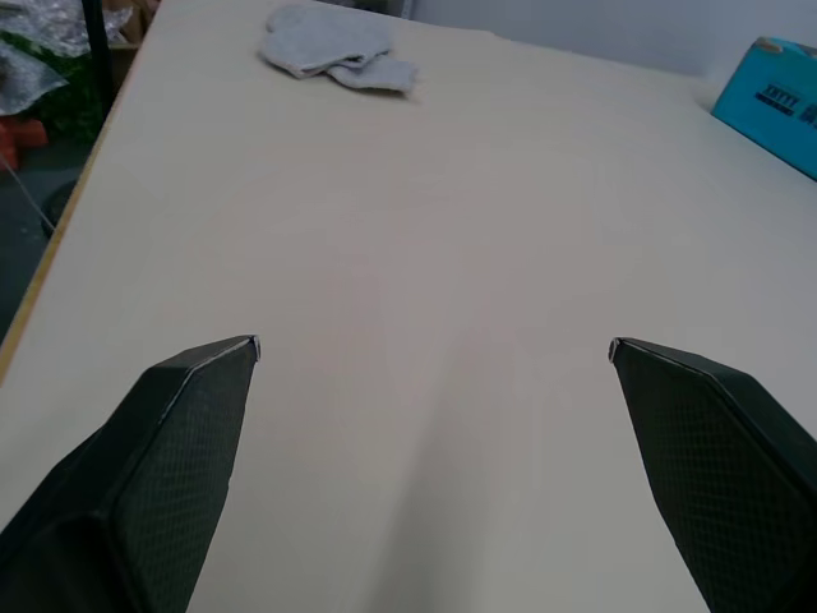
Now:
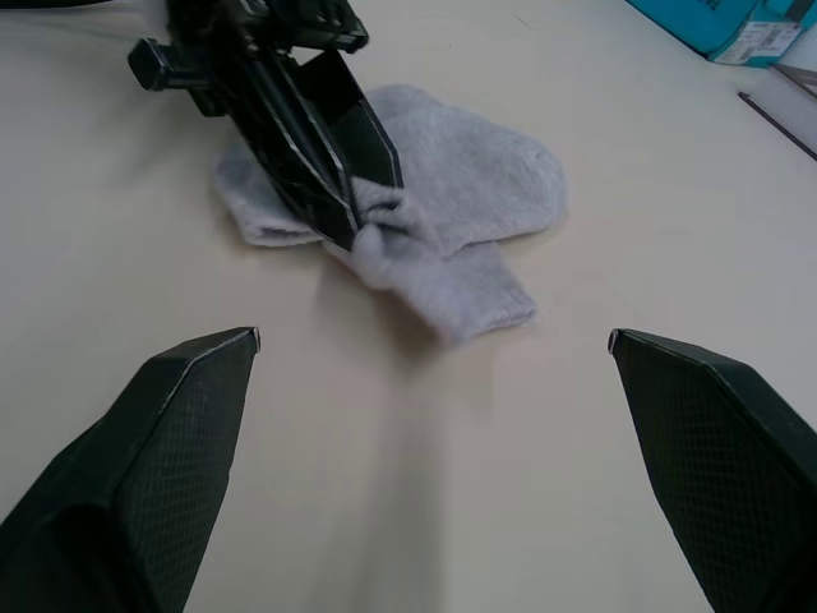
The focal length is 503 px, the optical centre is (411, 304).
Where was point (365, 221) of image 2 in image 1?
moved
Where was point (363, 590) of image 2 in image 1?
out of view
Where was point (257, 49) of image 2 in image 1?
moved
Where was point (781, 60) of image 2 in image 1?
out of view
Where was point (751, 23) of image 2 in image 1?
out of view
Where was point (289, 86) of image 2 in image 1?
moved
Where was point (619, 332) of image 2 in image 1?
on the gripper
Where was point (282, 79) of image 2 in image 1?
moved
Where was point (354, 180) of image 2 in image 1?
moved
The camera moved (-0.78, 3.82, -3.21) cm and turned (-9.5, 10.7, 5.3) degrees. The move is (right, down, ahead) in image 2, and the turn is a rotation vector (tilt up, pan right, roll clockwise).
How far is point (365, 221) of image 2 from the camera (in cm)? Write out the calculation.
Match in image 1: it moved, so can't triangulate
Depth ≈ 17.7 cm
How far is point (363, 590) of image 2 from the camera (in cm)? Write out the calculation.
Match in image 1: out of view, so can't triangulate
Depth ≈ 12.2 cm
